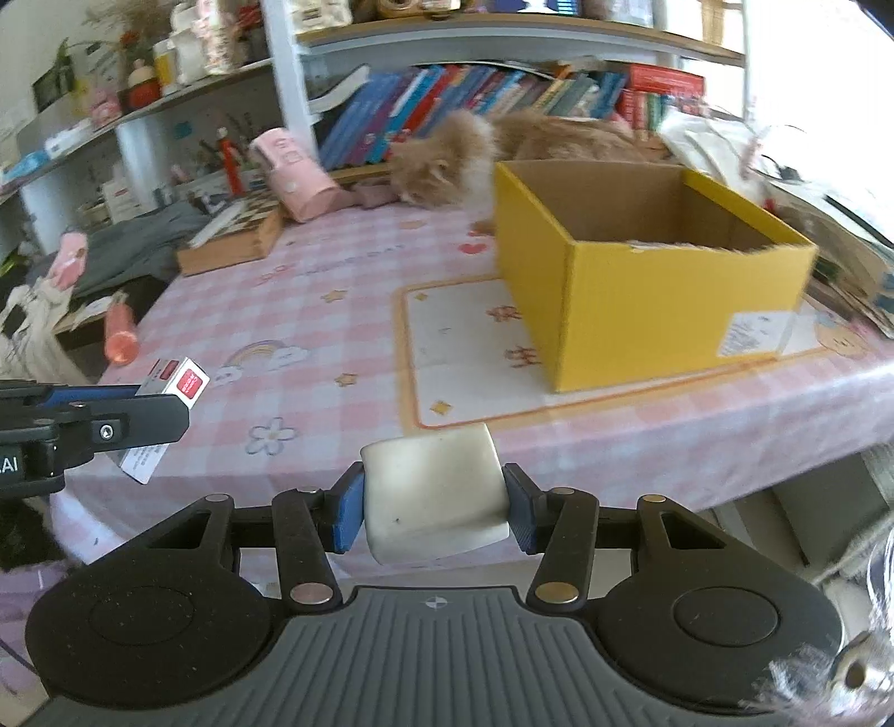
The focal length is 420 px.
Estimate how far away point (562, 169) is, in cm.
37.8
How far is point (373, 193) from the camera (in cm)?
64.4
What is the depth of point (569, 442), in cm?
26.1
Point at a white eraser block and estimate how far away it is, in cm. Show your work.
Pixel: (434, 492)
Endpoints: (419, 433), (445, 556)
Apparent span = √((445 − 419)² + (556 − 433)²) = 126 px
Actual span ≈ 4.0 cm
Depth = focal length × actual span ÷ apparent span = 420 × 4.0 ÷ 126 = 13.3 cm
